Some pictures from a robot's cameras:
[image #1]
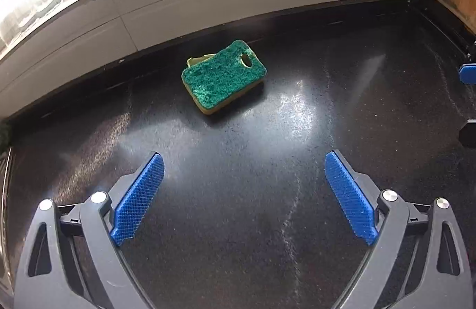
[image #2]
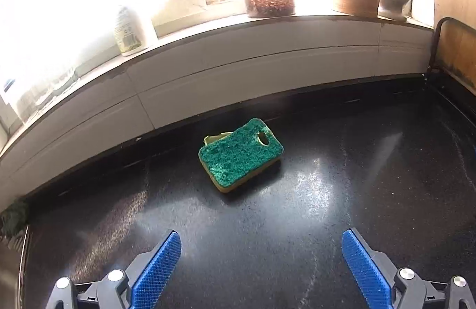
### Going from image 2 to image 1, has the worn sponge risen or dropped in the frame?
risen

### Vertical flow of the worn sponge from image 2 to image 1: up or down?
up

